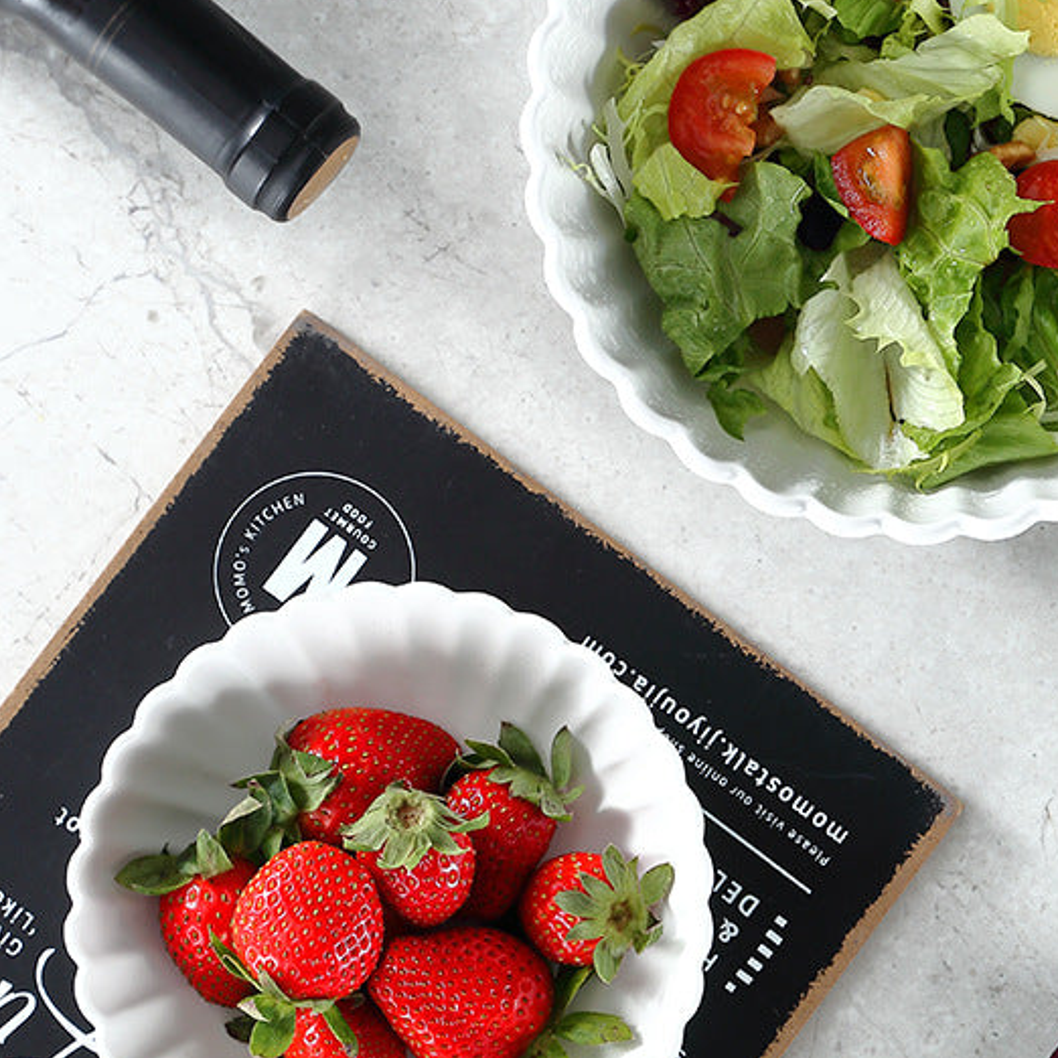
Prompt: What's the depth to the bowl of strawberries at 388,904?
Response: 21.1 in

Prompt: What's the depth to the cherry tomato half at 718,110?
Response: 22.3 in

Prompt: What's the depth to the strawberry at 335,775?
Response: 21.1 in

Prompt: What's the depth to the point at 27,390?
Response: 25.1 in

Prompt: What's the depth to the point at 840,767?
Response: 24.6 in

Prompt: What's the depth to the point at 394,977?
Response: 21.0 in

